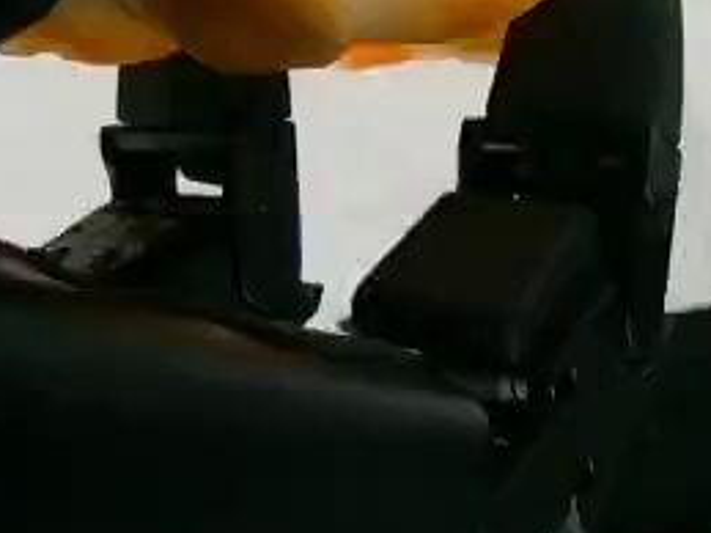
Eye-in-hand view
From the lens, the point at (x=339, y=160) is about 32 cm away.
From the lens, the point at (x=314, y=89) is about 28 cm away.
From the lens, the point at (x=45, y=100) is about 28 cm away.
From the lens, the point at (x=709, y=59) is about 27 cm away.
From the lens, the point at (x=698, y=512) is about 79 cm away.
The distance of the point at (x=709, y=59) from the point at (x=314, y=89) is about 11 cm.
